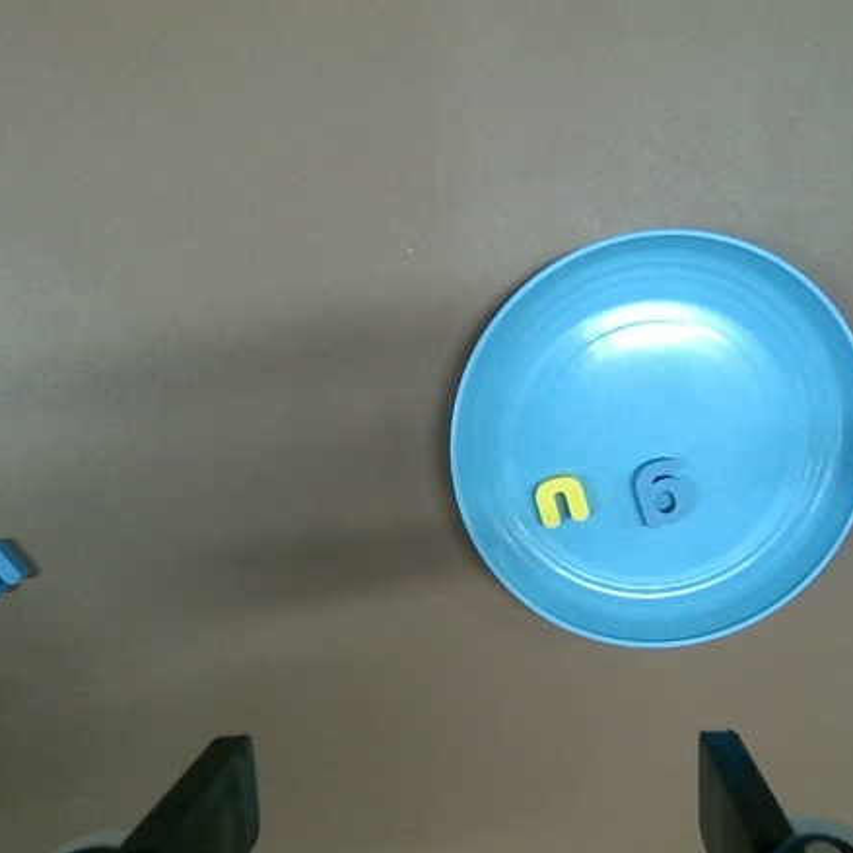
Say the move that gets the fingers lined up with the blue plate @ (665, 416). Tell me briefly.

Needs 3.1 inches right and 2.4 inches up to point at the blue plate @ (665, 416).

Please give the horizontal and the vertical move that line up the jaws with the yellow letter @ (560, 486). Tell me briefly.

Correction is 1.1 inches right and 1.1 inches up.

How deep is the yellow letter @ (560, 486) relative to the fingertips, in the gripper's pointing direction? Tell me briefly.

Roughly 8.1 inches ahead of the tips.

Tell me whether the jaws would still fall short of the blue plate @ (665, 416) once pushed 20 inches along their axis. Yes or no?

No.

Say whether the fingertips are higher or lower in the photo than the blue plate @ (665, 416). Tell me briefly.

The fingertips are lower in the photo.

